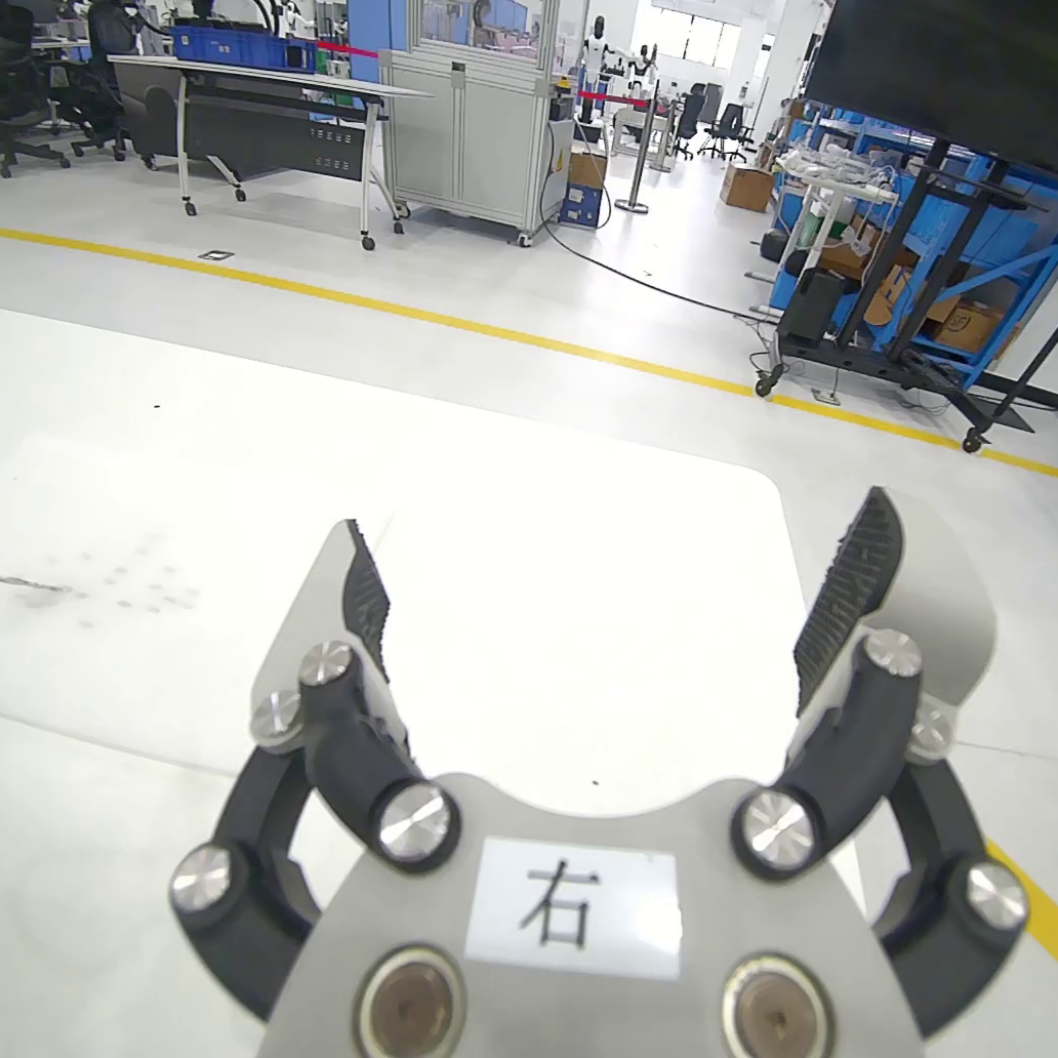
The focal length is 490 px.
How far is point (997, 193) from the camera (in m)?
1.577
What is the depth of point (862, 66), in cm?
132.1
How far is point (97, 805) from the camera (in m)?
0.215
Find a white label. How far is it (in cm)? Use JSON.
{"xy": [552, 905], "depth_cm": 5.1}
